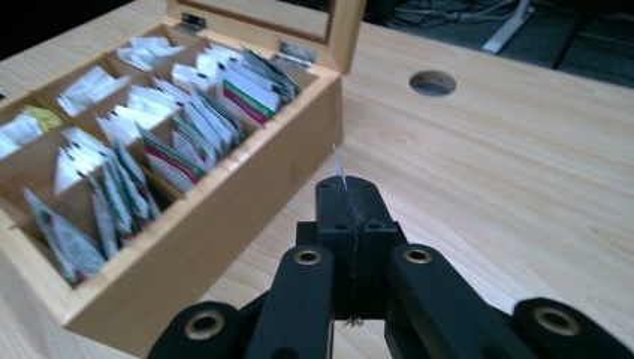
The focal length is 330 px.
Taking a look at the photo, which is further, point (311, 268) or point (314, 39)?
point (314, 39)

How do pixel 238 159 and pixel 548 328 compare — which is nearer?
pixel 548 328

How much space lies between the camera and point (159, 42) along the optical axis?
13.17 inches

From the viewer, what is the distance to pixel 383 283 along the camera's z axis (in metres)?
0.08

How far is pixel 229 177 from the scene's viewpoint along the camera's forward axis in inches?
7.76

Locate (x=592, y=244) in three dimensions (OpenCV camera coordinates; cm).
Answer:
(19.4, 4.6, 22.7)

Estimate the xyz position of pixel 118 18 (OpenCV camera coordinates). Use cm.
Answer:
(-32.9, -26.8, 53.7)

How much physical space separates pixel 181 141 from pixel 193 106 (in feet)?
0.09

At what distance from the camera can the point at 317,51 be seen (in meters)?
0.26

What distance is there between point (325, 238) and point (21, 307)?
0.28 m

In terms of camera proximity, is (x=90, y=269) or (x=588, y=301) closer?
(x=90, y=269)

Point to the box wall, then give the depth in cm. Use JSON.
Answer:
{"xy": [247, 202], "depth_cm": 22.4}

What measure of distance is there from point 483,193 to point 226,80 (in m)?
0.22

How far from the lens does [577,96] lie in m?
0.32

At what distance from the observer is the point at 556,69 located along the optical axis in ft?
4.48

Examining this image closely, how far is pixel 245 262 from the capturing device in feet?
0.79

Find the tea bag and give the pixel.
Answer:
(340, 163)

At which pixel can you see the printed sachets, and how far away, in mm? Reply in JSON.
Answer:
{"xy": [217, 121], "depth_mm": 208}

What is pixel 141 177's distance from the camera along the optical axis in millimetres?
180

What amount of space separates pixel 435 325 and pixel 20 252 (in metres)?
0.22
